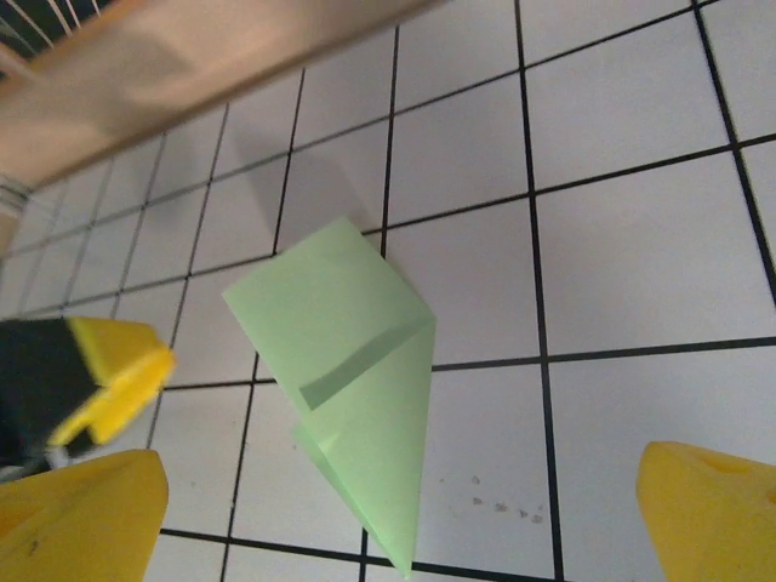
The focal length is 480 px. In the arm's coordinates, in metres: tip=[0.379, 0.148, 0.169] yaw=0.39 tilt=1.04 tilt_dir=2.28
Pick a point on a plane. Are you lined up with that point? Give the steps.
Plane: pixel (352, 364)
Where the gripper would land if it went straight down: (565, 514)
Gap right in the image ≈ -0.103 m
Gap up in the image ≈ 0.086 m
Image right, in the arm's axes = (cos(yaw), sin(yaw)) = (cos(0.39), sin(0.39)) = (0.925, 0.380)
Image up, in the arm's axes = (-sin(yaw), cos(yaw)) = (-0.380, 0.925)
Move = gap right × image right + gap up × image up = -0.103 × (0.925, 0.380) + 0.086 × (-0.380, 0.925) = (-0.128, 0.040) m
Target = tip + move = (0.379, 0.148) + (-0.128, 0.040) = (0.251, 0.188) m
Length of the move = √((-0.128)² + 0.040²) = 0.134 m
Lined up (within 0.02 m)? 0.134 ≥ 0.02, so no
